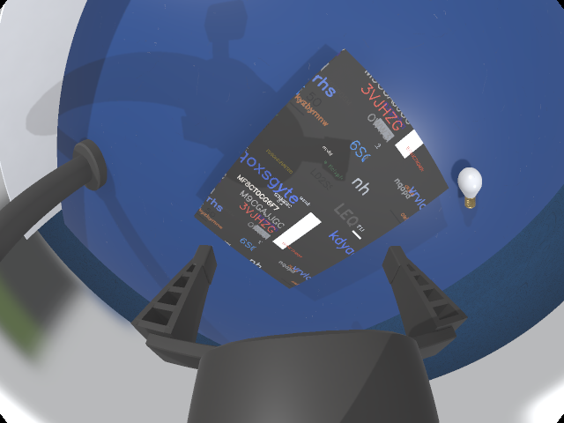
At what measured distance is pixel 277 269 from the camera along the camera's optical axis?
0.252 meters

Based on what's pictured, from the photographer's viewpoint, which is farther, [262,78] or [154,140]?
[154,140]

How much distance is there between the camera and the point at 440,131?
0.163m

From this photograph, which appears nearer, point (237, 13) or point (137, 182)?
point (237, 13)

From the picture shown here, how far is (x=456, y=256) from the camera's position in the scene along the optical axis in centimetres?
23.6

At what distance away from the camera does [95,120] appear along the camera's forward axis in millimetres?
220

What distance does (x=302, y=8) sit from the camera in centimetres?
12.9

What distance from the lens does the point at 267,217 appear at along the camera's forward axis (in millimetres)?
212

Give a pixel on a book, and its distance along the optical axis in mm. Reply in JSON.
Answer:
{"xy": [323, 177], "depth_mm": 179}

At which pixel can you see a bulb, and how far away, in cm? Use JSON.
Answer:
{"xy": [470, 185], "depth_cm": 15.8}

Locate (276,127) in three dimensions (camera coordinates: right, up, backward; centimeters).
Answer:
(-0.5, 6.7, -16.3)

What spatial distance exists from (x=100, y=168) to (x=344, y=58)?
357mm

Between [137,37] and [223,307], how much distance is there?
1.569 feet

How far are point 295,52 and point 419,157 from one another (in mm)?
140

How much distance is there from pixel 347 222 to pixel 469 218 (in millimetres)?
177

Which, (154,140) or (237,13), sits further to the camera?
(154,140)

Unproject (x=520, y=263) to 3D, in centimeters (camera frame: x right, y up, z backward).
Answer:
(181.3, -39.2, -87.6)

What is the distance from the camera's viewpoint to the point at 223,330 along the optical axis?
47.6 cm

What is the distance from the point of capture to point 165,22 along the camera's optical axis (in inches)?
5.66
